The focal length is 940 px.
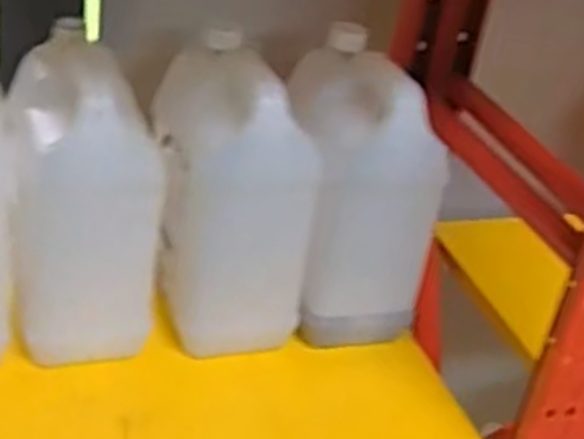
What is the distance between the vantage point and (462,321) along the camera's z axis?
5.243 ft

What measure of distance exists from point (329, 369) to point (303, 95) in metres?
0.288

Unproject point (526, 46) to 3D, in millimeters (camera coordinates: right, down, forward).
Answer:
(343, -255, 1393)

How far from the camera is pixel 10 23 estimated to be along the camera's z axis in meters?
0.956

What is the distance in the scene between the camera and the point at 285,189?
887 mm

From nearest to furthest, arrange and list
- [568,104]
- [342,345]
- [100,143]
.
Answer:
1. [100,143]
2. [342,345]
3. [568,104]

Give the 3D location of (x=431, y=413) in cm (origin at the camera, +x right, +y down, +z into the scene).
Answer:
(14.1, 19.7, 96.6)

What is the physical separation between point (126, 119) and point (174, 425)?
0.948 ft

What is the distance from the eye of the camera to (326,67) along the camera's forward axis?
0.968m

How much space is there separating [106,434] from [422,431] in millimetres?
312

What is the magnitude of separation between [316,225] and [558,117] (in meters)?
0.622

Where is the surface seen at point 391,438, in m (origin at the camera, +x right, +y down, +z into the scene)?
(0.096, 0.214, 0.931)

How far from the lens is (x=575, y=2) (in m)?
1.335

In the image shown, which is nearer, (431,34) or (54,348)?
(54,348)

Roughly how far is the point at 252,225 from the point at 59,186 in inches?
7.64

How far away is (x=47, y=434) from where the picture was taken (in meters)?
0.834

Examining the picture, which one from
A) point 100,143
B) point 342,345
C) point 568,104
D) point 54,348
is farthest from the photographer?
point 568,104

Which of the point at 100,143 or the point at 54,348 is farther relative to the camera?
the point at 54,348

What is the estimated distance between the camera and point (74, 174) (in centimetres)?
80.0

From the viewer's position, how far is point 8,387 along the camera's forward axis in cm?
87.2

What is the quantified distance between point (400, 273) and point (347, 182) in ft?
0.411

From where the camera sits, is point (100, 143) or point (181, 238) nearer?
point (100, 143)

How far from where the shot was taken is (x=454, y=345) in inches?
63.08
